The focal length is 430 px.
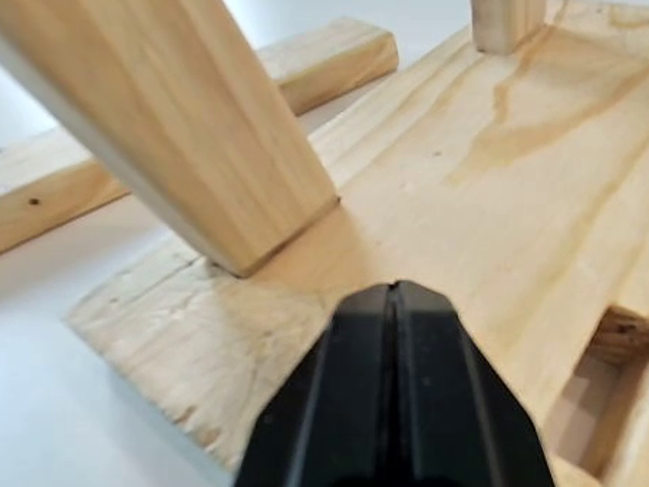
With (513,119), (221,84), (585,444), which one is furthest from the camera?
(513,119)

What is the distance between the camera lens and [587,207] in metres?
0.11

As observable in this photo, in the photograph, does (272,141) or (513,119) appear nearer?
(272,141)

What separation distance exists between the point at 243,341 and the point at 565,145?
11.3 cm

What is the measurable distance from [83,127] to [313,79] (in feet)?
0.46

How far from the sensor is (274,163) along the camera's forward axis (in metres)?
0.12

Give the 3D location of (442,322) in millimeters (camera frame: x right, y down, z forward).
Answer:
(21, 14, 76)

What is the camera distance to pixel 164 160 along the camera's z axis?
0.10m

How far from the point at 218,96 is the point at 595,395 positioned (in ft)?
0.36

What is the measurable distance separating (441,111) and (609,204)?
0.229ft

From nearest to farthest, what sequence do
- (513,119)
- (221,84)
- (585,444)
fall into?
(585,444) → (221,84) → (513,119)

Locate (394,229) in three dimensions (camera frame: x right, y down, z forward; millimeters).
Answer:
(20, -4, 122)

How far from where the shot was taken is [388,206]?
12.8 cm

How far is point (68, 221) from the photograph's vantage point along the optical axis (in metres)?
0.18

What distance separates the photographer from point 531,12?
0.600 ft

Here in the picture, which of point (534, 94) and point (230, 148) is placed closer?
point (230, 148)

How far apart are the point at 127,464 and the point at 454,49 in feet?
0.63

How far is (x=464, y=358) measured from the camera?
0.220ft

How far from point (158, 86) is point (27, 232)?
108mm

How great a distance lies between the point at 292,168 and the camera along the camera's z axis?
0.12m

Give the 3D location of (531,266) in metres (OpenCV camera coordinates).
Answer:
(0.052, 0.006, 0.103)

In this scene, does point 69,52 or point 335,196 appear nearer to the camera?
point 69,52

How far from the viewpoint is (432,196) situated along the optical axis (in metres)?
0.13
